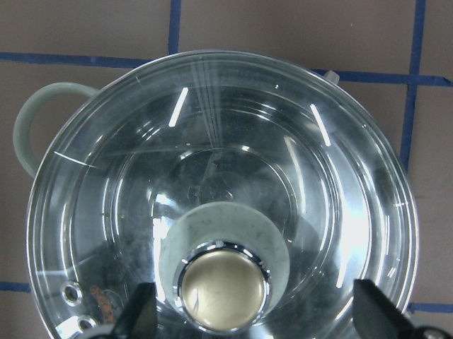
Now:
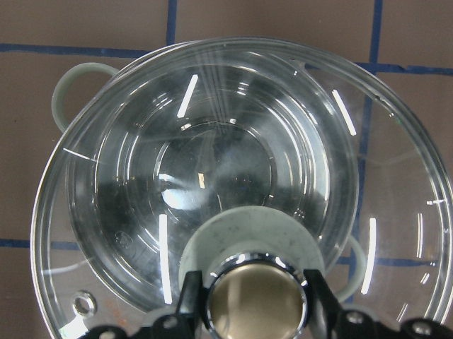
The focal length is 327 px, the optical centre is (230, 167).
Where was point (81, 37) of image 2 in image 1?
[67, 44]
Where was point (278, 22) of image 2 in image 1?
[302, 27]
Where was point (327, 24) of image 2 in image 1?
[360, 28]
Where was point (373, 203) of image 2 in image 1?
hidden
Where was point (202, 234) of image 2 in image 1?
moved
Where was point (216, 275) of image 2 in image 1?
moved
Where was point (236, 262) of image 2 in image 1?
moved
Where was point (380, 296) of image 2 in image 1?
out of view
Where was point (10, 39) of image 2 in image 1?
out of view
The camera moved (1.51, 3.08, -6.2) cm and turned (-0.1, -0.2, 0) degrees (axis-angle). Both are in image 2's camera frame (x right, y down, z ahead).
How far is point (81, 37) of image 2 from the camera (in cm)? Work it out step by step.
In image 1: (67, 44)
Lens distortion: small
With the camera's turn undone = (67, 44) rotated by (0.1, 0.2, 0) degrees = (68, 44)
Disparity in x = 68 - 81 = -13 px
Pixels from centre = 68 - 230 = -162 px
Depth = (focal length * move right - pixels from centre * move ahead) / disparity = (327 * 1.51 - (-162) * (-6.2)) / (-13) = (493.77 - 1004.4) / (-13) = -510.63 / (-13) = 39.3 cm
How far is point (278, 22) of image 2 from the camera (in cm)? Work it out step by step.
In image 1: (302, 27)
Lens distortion: small
With the camera's turn undone = (302, 27) rotated by (0.1, 0.2, 0) degrees = (303, 26)
Disparity in x = 303 - 278 = 25 px
Pixels from centre = 303 - 230 = 73 px
Depth = (focal length * move right - pixels from centre * move ahead) / disparity = (327 * 1.51 - 73 * (-6.2)) / 25 = (493.77 - (-452.6)) / 25 = 946.37 / 25 = 37.9 cm
